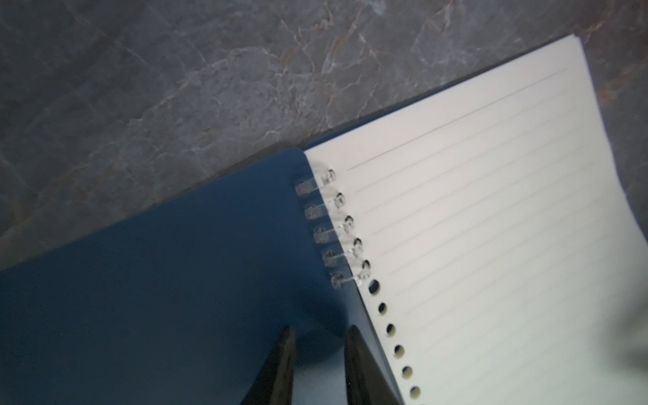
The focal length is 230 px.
Query: How far left/right, up/down and in/out from the fingertips is the lined page?
Result: 9 cm to the right, 3 cm up and 3 cm forward, gripper frame.
